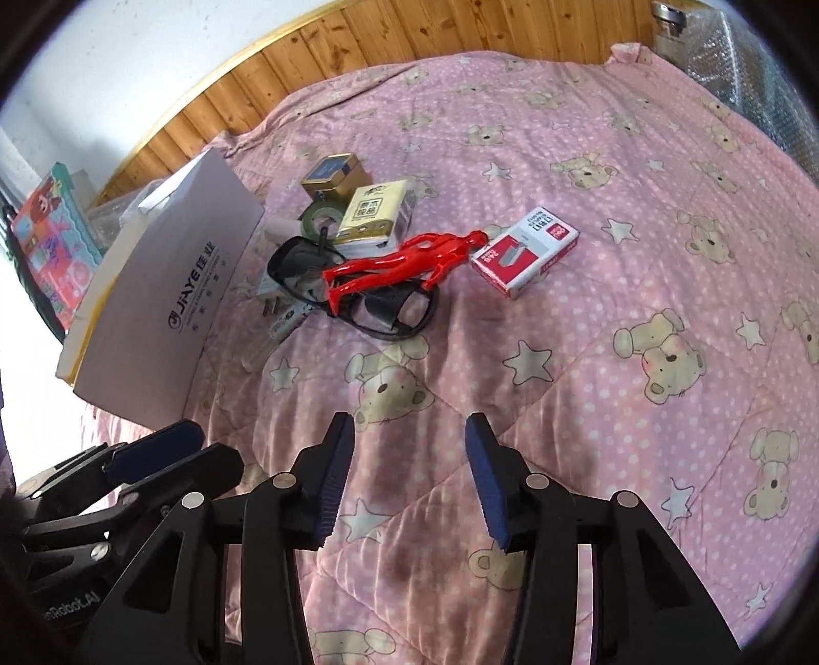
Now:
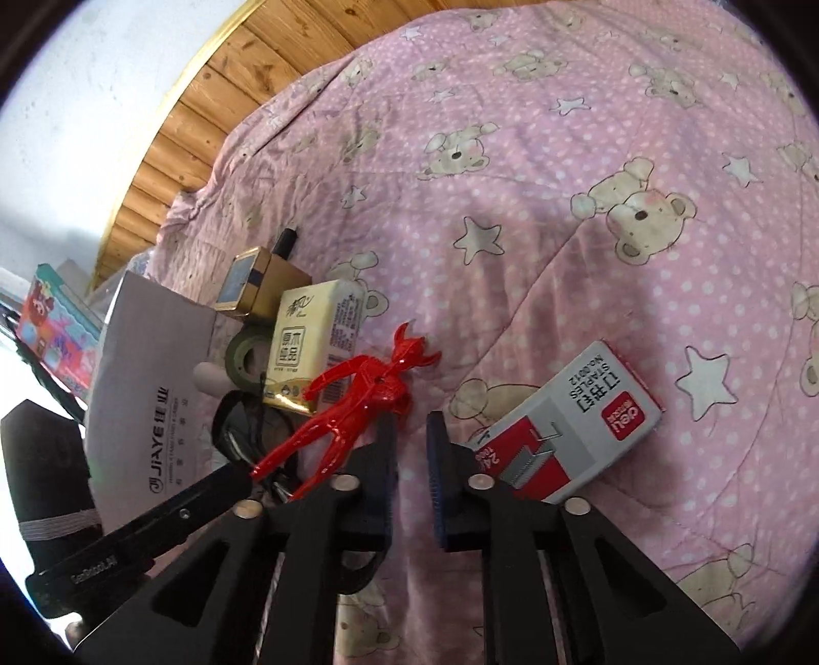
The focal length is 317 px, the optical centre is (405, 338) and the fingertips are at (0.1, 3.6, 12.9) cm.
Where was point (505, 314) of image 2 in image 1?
[511, 200]
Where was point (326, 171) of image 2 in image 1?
[386, 133]
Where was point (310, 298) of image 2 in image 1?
[386, 186]
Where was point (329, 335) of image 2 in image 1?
[400, 203]
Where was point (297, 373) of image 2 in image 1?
[376, 218]
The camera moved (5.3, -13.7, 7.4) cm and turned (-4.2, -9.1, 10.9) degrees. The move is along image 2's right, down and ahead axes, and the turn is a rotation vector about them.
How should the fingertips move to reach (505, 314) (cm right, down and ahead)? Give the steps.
Same point in image 1: (511, 200)
Lens distortion: too large to triangulate
Estimated depth ≈ 13.4 cm
Right of the camera ≈ 4.4 cm
Down from the camera ≈ -1.1 cm
From the fingertips = (right, down, depth) - fingertips = (4.4, -1.1, 13.4) - (0.1, 3.6, 12.9) = (4.3, -4.7, 0.5) cm
Between the fingers? no
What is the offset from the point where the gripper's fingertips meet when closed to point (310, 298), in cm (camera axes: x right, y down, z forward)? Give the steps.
Same point in image 1: (386, 186)
Lens distortion: too large to triangulate
Estimated depth ≈ 17.1 cm
Right of the camera ≈ -5.3 cm
Down from the camera ≈ -2.3 cm
From the fingertips = (right, down, depth) - fingertips = (-5.3, -2.3, 17.1) - (0.1, 3.6, 12.9) = (-5.4, -5.9, 4.2) cm
Between the fingers? no
